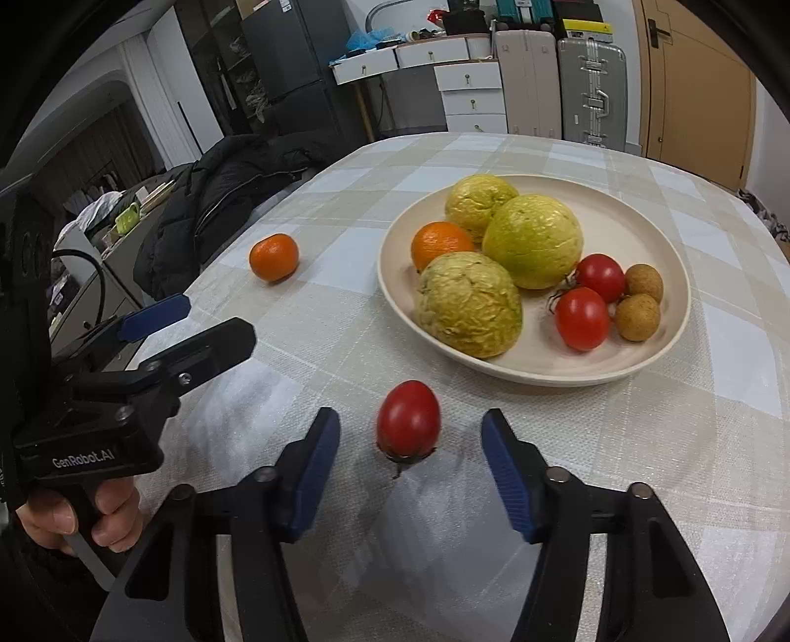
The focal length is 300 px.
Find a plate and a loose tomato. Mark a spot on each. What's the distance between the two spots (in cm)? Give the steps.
Plate: at (533, 377), depth ≈ 11.4 cm
Loose tomato: at (409, 420), depth ≈ 11.9 cm
Offset across the image ≈ 5.2 cm
Depth offset = 11.9 - 11.4 = 0.5 cm
Distance = √(offset across the image² + depth offset²) = √(5.2² + 0.5²) = 5.2 cm
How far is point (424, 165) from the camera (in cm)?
34.3
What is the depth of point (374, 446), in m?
0.14
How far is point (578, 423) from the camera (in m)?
0.12
